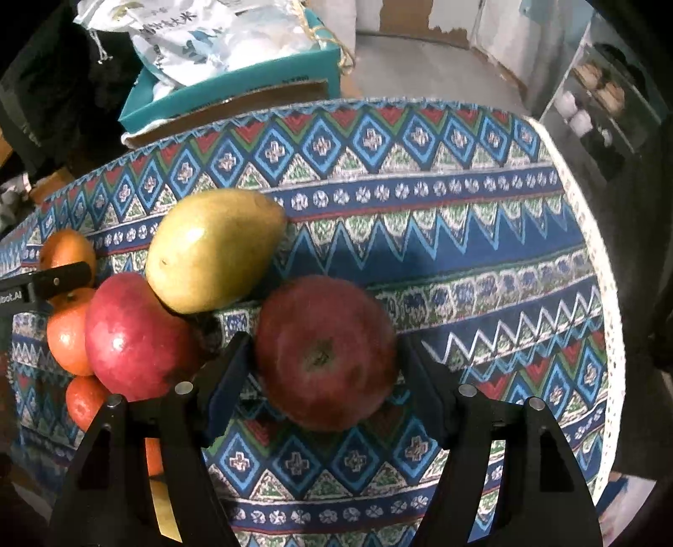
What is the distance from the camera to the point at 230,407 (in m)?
0.08

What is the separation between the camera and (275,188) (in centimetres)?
17.1

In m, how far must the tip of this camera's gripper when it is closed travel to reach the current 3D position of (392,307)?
0.05

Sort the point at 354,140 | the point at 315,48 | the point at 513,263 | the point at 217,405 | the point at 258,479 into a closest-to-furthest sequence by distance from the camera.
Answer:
the point at 217,405
the point at 258,479
the point at 513,263
the point at 354,140
the point at 315,48

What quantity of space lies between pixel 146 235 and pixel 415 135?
0.726 feet

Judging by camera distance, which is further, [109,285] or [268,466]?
[268,466]

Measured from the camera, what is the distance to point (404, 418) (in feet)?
0.42

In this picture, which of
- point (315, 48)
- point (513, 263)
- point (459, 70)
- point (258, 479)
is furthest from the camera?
point (459, 70)

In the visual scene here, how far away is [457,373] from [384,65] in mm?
1197

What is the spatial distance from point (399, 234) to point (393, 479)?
156 millimetres

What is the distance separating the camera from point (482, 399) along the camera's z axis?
0.213ft

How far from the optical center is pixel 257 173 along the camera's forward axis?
0.17 metres

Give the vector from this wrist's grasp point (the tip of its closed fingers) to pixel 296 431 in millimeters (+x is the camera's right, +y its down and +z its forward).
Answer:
(-18, 56, 1)

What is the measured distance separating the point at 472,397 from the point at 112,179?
0.30 m

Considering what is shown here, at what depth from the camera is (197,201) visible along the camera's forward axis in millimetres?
109

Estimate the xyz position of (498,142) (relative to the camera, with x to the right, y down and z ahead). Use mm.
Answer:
(144, -107, 160)

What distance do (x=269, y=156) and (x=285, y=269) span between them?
8.4cm

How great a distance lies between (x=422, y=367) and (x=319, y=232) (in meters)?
0.11

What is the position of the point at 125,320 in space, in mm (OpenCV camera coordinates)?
(-87, 21, 87)

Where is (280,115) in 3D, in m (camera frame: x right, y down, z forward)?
(-0.035, -0.120, 0.172)

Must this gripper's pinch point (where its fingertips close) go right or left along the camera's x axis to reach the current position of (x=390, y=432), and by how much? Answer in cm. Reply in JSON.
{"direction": "right", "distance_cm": 3.6}

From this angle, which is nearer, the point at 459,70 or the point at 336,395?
the point at 336,395

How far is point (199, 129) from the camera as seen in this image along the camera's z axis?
0.17 m

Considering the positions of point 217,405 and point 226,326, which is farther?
point 226,326

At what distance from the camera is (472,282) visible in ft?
0.48

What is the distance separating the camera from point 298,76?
0.29 meters

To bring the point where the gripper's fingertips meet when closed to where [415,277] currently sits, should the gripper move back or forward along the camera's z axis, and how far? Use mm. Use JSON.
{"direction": "forward", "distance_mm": 25}
